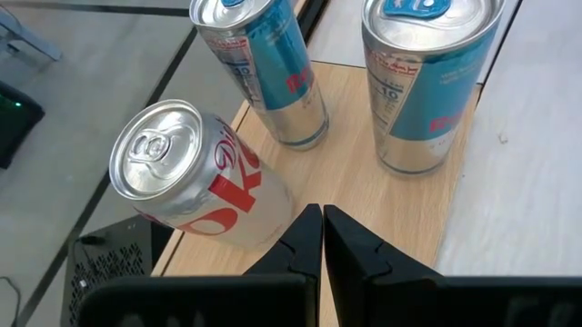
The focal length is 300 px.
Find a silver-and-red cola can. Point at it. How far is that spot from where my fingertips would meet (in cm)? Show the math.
Where the fingertips would meet: pixel (321, 218), depth ≈ 11.0 cm
Silver-and-red cola can: pixel (195, 180), depth ≈ 13.2 cm
Ahead = object depth − fingertip depth = 13.2 − 11.0 = 2.2 cm
Right of the fingertips ≈ -5.4 cm
Down from the fingertips ≈ -1.3 cm
Total distance = √(ahead² + right² + down²) = √(2.2² + (-5.4)² + (-1.3)²) = 6.0 cm
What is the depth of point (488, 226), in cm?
22.9
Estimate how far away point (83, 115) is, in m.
1.82
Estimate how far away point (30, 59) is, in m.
2.25
